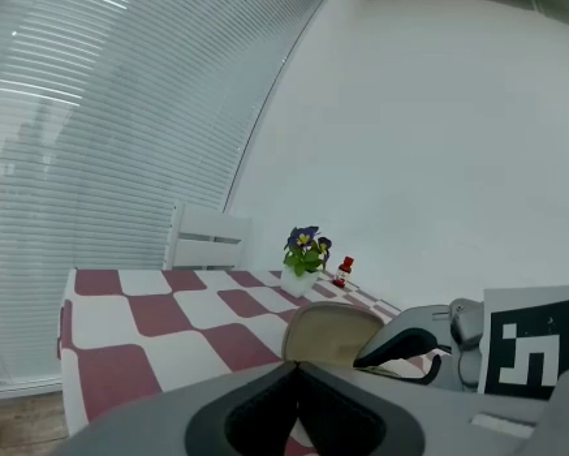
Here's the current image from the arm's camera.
What's the front-to-back distance from pixel 146,315 to pixel 310,184, relative to the camera?
73.0 centimeters.
So how far away from us is pixel 289,203 in this picture?
97.4 centimeters.
Please estimate how far pixel 289,203 lies from pixel 404,138.
57.9 centimeters.
So how far away from us is pixel 315,185 in this picture?
90.8 centimeters.
If I'm looking through this camera, how far away is pixel 404,138?
70.2 centimeters.
Can you tell how far pixel 203,328 is from the camera?
21.3 centimeters.
From the camera, how far is pixel 405,254?
63.4 centimeters.
Say how far pixel 146,315 is from pixel 405,254.
74.9 centimeters.
